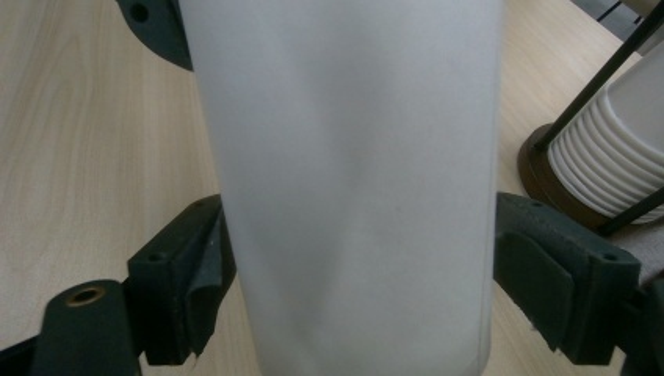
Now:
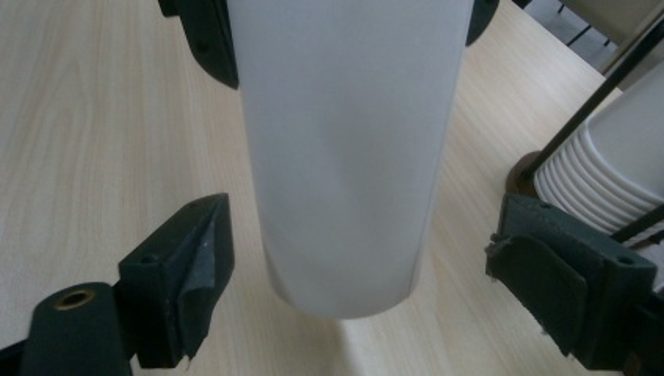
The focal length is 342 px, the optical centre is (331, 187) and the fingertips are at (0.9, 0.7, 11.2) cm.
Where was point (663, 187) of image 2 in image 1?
out of view
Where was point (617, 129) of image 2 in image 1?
[638, 94]
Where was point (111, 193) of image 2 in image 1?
[108, 164]
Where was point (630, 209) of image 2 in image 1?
[651, 178]
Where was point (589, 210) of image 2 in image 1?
[607, 182]
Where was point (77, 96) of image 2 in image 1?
[77, 69]
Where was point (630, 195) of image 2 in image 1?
[651, 163]
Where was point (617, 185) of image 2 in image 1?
[638, 153]
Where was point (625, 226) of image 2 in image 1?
[645, 197]
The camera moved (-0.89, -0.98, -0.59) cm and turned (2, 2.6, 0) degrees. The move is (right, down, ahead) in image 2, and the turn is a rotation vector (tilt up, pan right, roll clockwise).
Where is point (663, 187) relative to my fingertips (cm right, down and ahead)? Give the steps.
Same point in image 1: out of view, so can't triangulate
Depth ≈ 17.4 cm
Right of the camera = (x - centre x) * depth / focal length = (663 - 331) * 17.4 / 342 = 16.9 cm
Down from the camera = (y - centre y) * depth / focal length = (187 - 187) * 17.4 / 342 = 0.0 cm
Offset = (right, down, depth) - fingertips = (16.9, 0.0, 17.4) - (0.9, 0.7, 11.2) = (16.0, -0.7, 6.2) cm
Between the fingers? no
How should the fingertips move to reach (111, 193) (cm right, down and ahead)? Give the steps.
Same point in image 1: (108, 164)
Lens distortion: small
With the camera's turn undone = (108, 164) rotated by (-2, -2.6, 0) degrees = (86, 175)
Disparity in x = 86 - 111 = -25 px
Pixels from centre = 86 - 331 = -245 px
Depth = (focal length * move right - pixels from centre * move ahead) / disparity = (342 * (-0.89) - (-245) * (-0.59)) / (-25) = (-304.38 - 144.55) / (-25) = -448.93 / (-25) = 18.0 cm
Right of the camera = (x - centre x) * depth / focal length = (111 - 331) * 18.0 / 342 = -11.6 cm
Down from the camera = (y - centre y) * depth / focal length = (193 - 187) * 18.0 / 342 = 0.3 cm
Offset = (right, down, depth) - fingertips = (-11.6, 0.3, 18.0) - (0.9, 0.7, 11.2) = (-12.5, -0.4, 6.8) cm
Between the fingers? no
